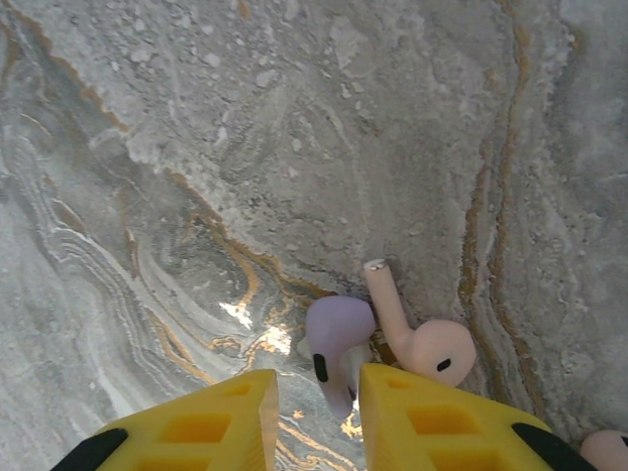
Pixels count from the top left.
What is the true 3D distance from the surface at (110,326) to the lilac earbud located at (333,341)?
About 7.8 centimeters
Check if the surface at (70,51) is closer to camera than the lilac earbud located at (333,341). (yes/no)
No
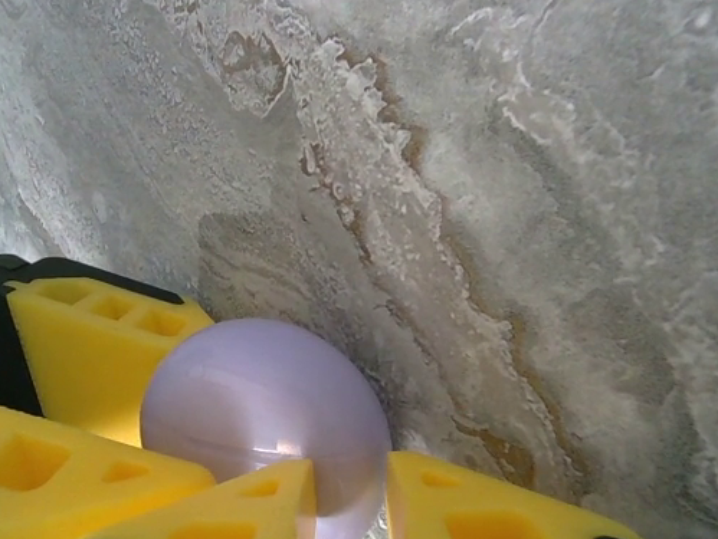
What is the true 3D distance from the surface at (235,222) to the lilac case located at (261,413)?
About 5.2 centimeters
Check if the surface at (649,360) is closer to camera than the lilac case located at (261,413). (yes/no)
Yes
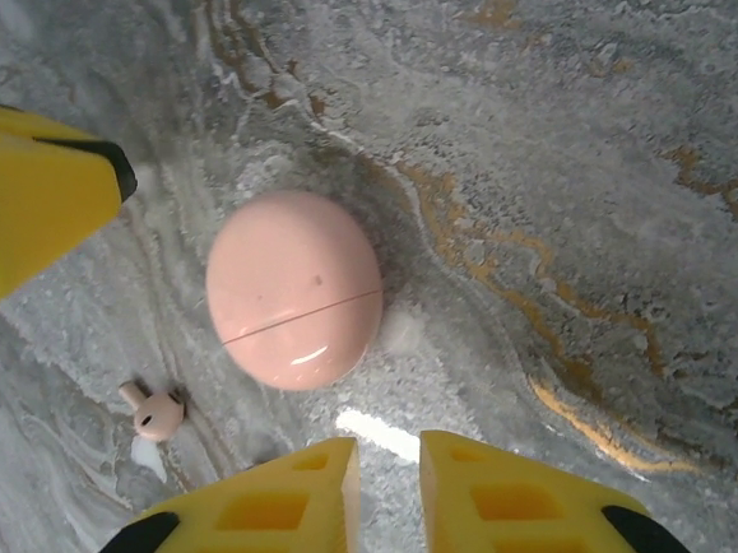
What is the true 3D distance from the pink charging case located at (295,289) to the surface at (640,432)?
About 7.8 centimeters
Check if the pink charging case located at (295,289) is closer to camera than the surface at (73,525). (yes/no)
Yes
